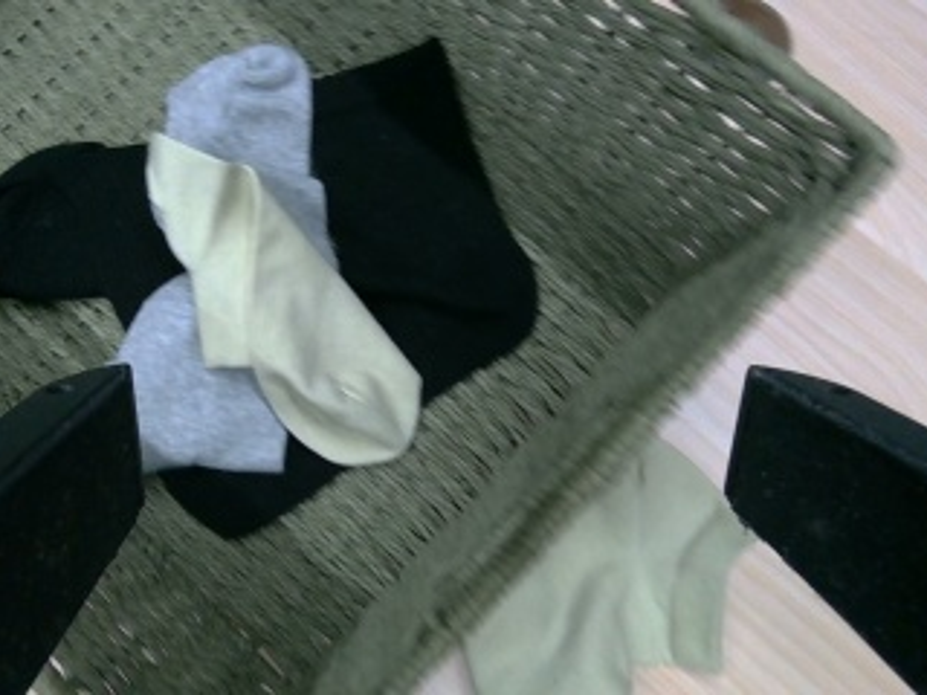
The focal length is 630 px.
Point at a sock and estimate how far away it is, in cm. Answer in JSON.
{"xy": [207, 421], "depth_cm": 25.8}
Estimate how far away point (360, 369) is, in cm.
26.1
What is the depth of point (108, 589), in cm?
22.1
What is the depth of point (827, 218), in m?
0.163
